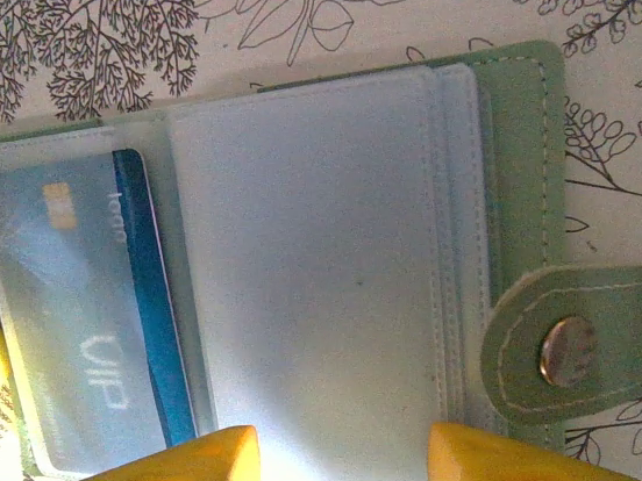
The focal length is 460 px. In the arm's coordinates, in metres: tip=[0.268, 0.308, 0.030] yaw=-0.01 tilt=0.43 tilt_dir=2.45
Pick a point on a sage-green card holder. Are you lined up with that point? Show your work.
Sage-green card holder: at (375, 287)
Going straight down, the gripper lands at: (359, 423)
Gap right in the picture ≈ 0.004 m
Gap up in the picture ≈ 0.032 m
Picture right, in the arm's axes = (cos(yaw), sin(yaw)) = (cos(-0.01), sin(-0.01)) = (1.000, -0.010)
Picture up, in the arm's axes = (-sin(yaw), cos(yaw)) = (0.010, 1.000)
Move = gap right × picture right + gap up × picture up = 0.004 × (1.000, -0.010) + 0.032 × (0.010, 1.000) = (0.004, 0.032) m
Target = tip + move = (0.268, 0.308) + (0.004, 0.032) = (0.272, 0.340) m
Distance to move = √(0.004² + 0.032²) = 0.032 m
Lined up (within 0.02 m)? 0.032 ≥ 0.02, so no
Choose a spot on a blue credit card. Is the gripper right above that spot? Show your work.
Blue credit card: at (70, 235)
Going straight down, the gripper lands at: (359, 423)
Gap right in the picture ≈ -0.073 m
Gap up in the picture ≈ 0.043 m
Picture right, in the arm's axes = (cos(yaw), sin(yaw)) = (cos(-0.01), sin(-0.01)) = (1.000, -0.010)
Picture up, in the arm's axes = (-sin(yaw), cos(yaw)) = (0.010, 1.000)
Move = gap right × picture right + gap up × picture up = -0.073 × (1.000, -0.010) + 0.043 × (0.010, 1.000) = (-0.073, 0.044) m
Target = tip + move = (0.268, 0.308) + (-0.073, 0.044) = (0.195, 0.352) m
Distance to move = √((-0.073)² + 0.044²) = 0.085 m
Lined up (within 0.02 m)? 0.085 ≥ 0.02, so no
